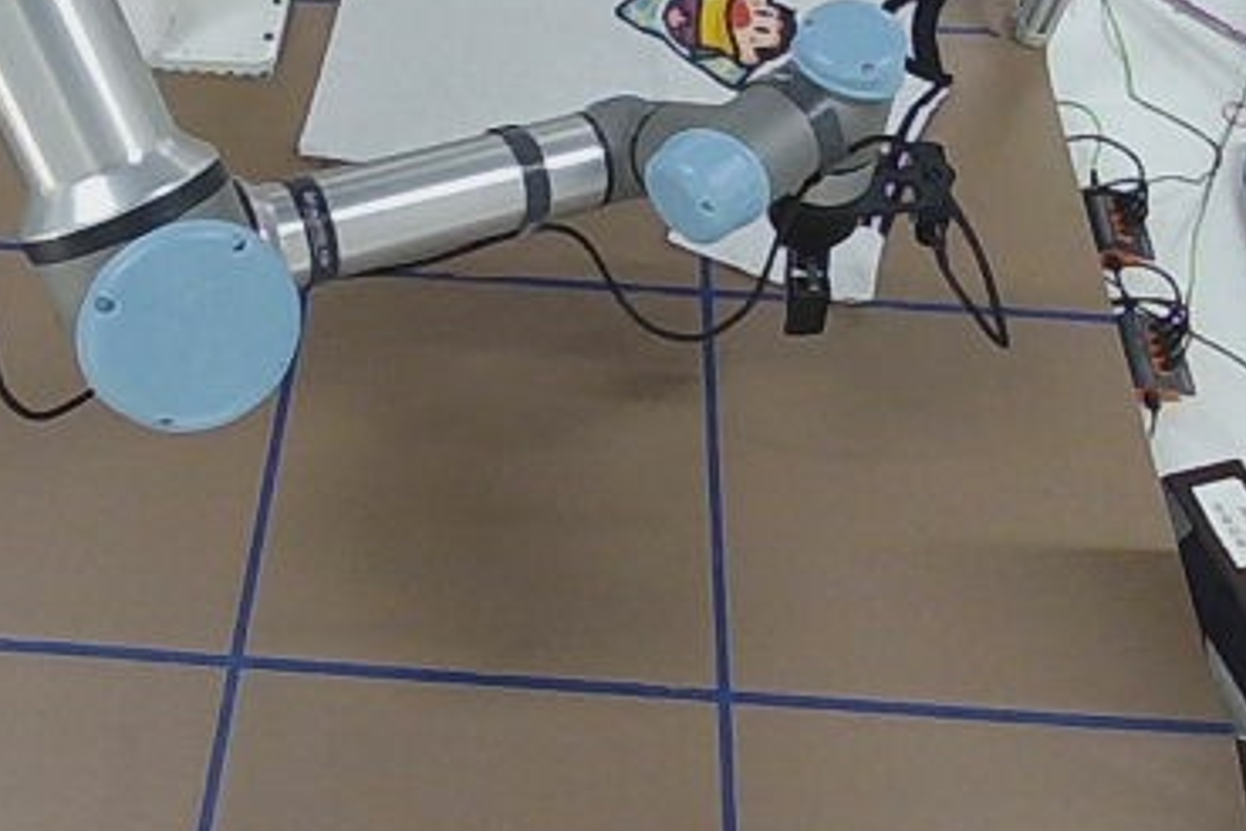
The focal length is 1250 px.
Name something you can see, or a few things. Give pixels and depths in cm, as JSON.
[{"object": "orange grey usb hub", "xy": [1119, 221], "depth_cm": 137.9}]
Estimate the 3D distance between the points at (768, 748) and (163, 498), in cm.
55.1
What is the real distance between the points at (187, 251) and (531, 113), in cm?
79.6
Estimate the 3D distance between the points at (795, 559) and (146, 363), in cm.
65.2
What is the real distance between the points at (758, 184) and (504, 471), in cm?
40.9
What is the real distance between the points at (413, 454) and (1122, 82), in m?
1.045
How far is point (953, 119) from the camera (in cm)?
137.7
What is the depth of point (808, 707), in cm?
100.4
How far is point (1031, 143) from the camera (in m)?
1.351
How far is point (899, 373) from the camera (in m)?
1.185
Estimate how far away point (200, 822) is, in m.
0.951
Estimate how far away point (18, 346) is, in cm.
119.7
